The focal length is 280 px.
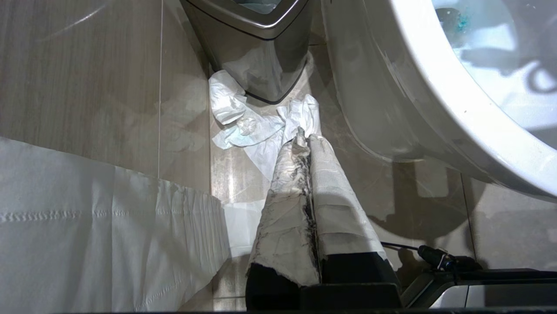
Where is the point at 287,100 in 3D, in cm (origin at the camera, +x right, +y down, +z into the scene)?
(2.0, -16.3, 74.4)

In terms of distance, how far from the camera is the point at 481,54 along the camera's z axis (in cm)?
46.3

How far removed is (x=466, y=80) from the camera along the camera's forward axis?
280 mm

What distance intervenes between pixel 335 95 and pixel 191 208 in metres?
0.566

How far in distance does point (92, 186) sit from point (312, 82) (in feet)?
2.260

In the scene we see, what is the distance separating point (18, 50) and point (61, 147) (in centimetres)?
7.7

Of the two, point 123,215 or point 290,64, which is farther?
point 290,64

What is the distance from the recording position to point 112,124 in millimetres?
314

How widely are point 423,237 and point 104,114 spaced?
698 millimetres

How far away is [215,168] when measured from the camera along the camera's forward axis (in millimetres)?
720

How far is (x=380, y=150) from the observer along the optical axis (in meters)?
0.688

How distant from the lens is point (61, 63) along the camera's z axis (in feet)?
0.803

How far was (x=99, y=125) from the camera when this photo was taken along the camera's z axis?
29.0 cm

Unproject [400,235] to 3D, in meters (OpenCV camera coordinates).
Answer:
(0.292, 0.178, 0.681)

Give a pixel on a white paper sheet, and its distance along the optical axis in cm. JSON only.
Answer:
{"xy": [87, 209], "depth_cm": 12.2}

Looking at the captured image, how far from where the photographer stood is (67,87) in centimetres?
25.0

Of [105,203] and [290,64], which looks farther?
[290,64]

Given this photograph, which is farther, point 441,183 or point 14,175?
point 441,183
